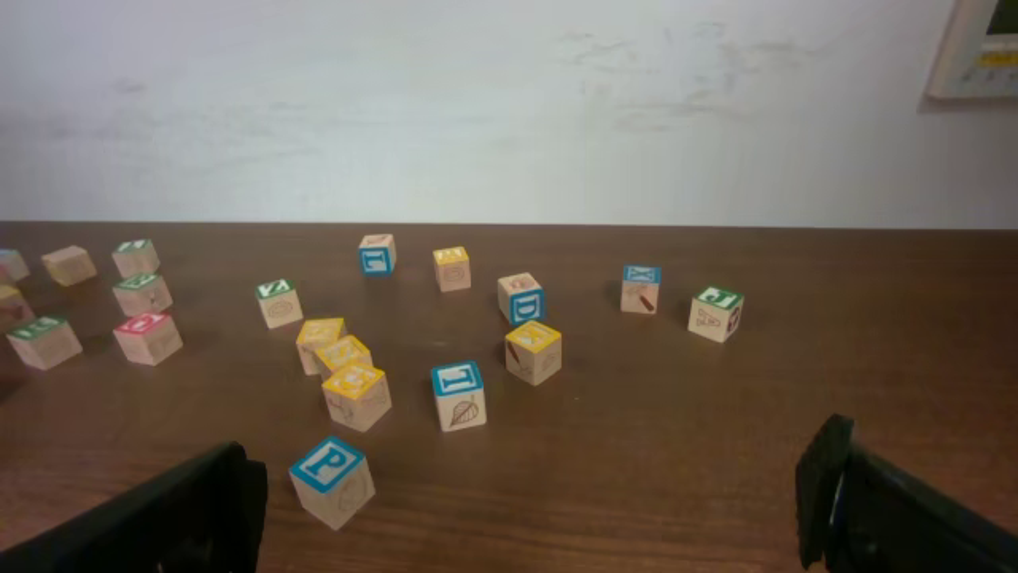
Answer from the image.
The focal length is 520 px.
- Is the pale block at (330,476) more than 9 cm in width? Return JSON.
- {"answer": false}
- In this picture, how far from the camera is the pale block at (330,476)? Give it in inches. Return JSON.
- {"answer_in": 10.6}
